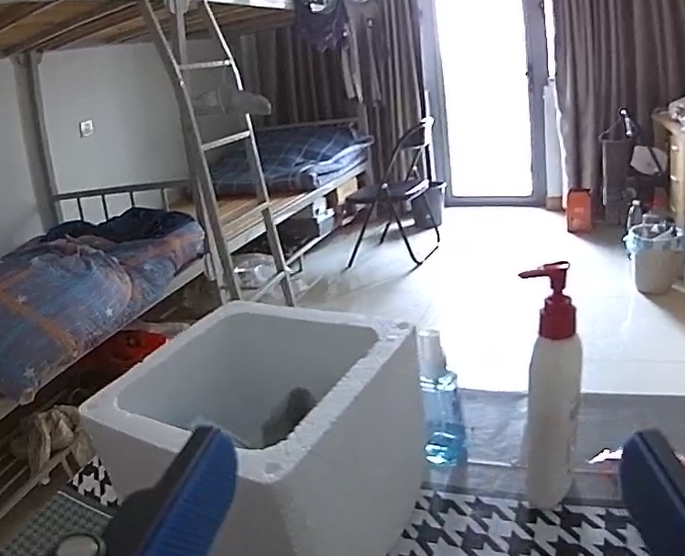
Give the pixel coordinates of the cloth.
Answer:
[289, 411]

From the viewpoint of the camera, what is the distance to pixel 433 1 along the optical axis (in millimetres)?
3543

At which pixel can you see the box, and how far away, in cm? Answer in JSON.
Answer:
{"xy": [280, 484], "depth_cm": 25.5}

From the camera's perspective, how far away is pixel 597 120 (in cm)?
328.1

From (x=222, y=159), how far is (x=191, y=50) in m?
0.789

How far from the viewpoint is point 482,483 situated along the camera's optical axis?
1.452 feet

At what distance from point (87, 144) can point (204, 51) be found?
3.833 feet

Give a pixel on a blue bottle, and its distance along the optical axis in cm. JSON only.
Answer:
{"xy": [440, 402], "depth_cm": 45.3}

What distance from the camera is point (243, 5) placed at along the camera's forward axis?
7.614 ft

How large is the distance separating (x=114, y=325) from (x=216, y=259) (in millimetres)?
743

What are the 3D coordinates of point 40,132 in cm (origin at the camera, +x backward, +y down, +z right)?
(-238.1, -69.2, -149.0)

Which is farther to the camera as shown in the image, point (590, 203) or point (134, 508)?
point (590, 203)

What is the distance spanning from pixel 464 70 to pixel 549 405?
370.3 cm

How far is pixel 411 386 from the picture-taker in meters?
0.385

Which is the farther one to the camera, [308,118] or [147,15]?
[308,118]

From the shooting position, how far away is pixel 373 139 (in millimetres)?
3824

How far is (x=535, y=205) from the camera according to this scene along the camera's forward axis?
3803 millimetres

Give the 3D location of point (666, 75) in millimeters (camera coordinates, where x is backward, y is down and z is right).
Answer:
(-3003, -1335, 2041)

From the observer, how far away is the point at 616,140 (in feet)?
9.529
